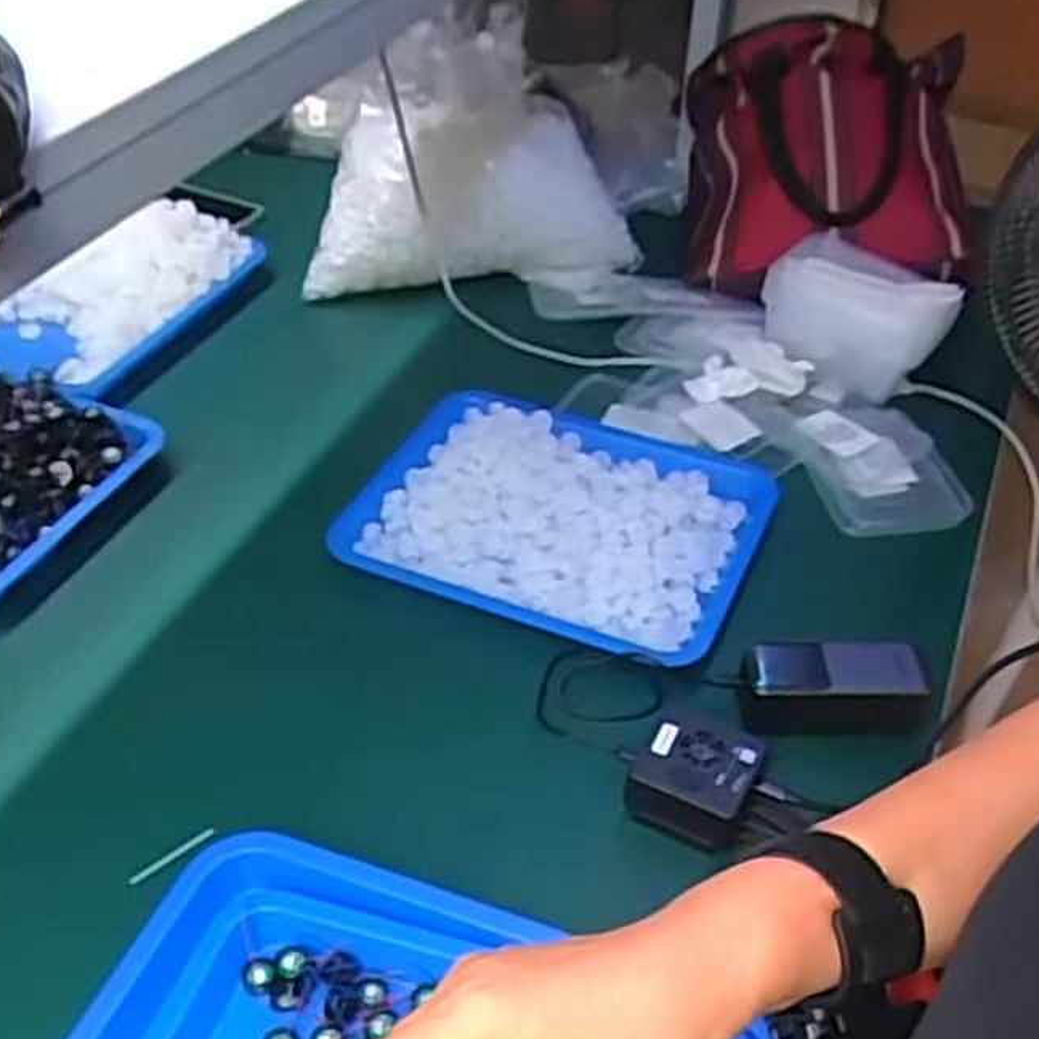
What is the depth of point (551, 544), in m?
0.88
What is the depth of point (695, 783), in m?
0.71
